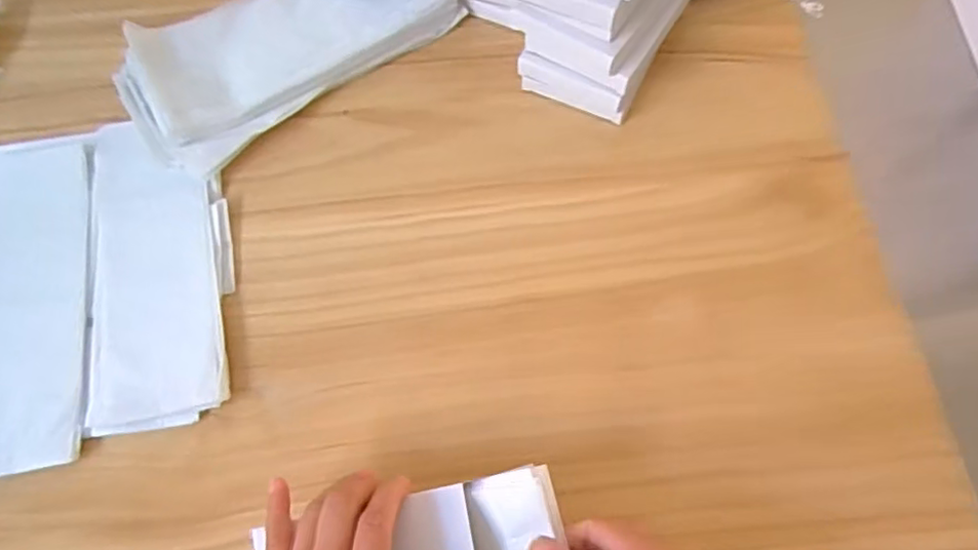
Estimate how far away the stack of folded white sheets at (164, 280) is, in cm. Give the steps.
Endpoints: (135, 126), (129, 433)
Actual size: about 22.6 cm
Apparent size = sqrt((135 - 129)^2 + (433 - 126)^2) = 307 px
Focal length: about 630 px
Depth = focal length * actual size / apparent size = 630 * 22.6 / 307 = 46.4 cm
